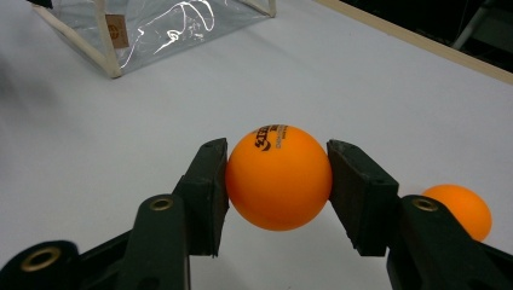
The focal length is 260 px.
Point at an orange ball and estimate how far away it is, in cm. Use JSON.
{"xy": [278, 168], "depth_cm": 7.1}
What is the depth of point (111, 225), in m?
0.169
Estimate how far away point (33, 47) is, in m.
0.291
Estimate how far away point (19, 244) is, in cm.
15.7
